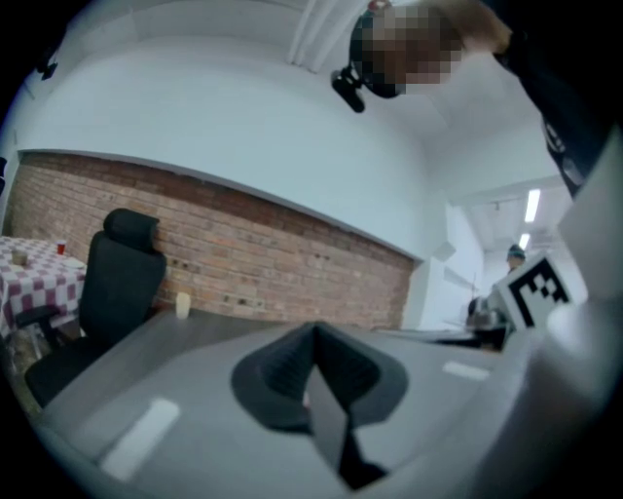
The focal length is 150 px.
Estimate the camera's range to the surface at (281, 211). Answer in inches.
31.5 in
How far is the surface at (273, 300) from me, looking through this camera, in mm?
758 mm
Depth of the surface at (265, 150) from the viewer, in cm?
63.9 cm
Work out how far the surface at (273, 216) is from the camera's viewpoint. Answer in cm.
77.8 cm
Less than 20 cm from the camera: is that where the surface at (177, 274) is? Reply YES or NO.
NO
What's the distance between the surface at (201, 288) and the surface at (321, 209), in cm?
73.6 cm
